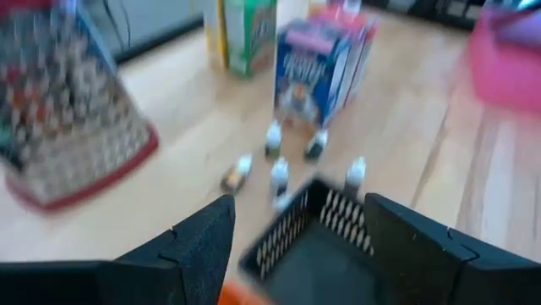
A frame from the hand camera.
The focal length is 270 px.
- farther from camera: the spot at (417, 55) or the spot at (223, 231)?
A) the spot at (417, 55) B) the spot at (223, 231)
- A) the spot at (417, 55)
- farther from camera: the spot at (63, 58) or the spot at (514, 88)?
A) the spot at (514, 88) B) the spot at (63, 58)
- A) the spot at (514, 88)
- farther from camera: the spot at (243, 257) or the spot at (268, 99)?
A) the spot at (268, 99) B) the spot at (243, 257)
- A) the spot at (268, 99)
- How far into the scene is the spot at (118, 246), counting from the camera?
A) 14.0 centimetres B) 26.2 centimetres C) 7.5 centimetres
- B) 26.2 centimetres
